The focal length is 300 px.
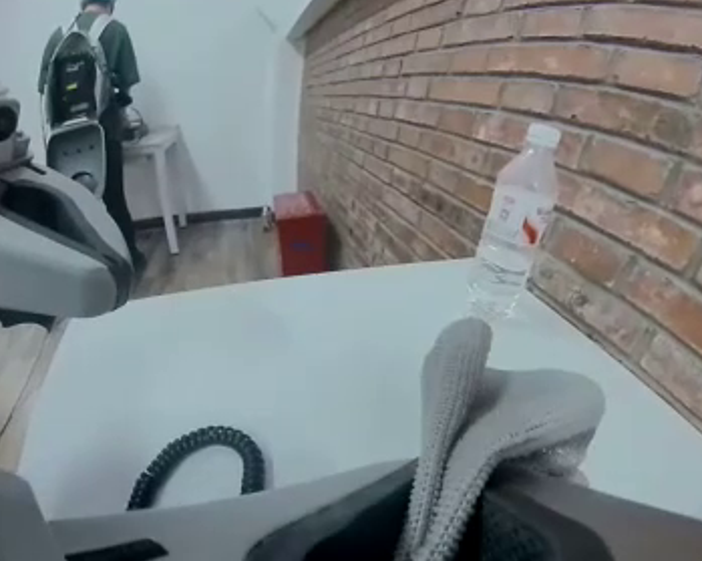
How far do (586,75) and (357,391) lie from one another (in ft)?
1.516

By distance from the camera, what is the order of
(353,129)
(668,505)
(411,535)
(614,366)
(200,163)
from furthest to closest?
(200,163) → (353,129) → (614,366) → (668,505) → (411,535)

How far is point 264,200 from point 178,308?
2466 millimetres

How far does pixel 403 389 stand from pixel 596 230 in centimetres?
30.5

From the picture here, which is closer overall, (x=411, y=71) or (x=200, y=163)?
(x=411, y=71)

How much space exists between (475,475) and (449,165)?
0.608 meters

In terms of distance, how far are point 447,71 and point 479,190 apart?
11.14 inches

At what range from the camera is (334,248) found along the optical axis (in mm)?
1525

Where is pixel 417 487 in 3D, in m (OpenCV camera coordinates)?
(0.017, 0.062, 0.077)

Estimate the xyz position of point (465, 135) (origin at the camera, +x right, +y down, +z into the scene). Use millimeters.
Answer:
(202, -279, 520)

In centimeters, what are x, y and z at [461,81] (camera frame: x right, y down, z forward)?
(19.2, -39.5, 51.5)

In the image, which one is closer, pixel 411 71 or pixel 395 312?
pixel 395 312

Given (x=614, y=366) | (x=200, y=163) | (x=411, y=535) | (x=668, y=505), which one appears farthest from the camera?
(x=200, y=163)

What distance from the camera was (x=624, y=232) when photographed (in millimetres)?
257

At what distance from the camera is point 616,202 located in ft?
0.864

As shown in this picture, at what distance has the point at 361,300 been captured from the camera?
14.60 inches

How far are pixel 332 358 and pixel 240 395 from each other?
8.7 centimetres

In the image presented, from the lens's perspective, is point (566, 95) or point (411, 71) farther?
point (411, 71)

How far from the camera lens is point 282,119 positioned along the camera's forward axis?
7.626ft

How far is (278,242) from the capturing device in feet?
4.399

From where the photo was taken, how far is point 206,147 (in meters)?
2.331

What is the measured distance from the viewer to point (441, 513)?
0.212 ft

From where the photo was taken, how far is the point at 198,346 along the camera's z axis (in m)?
0.294
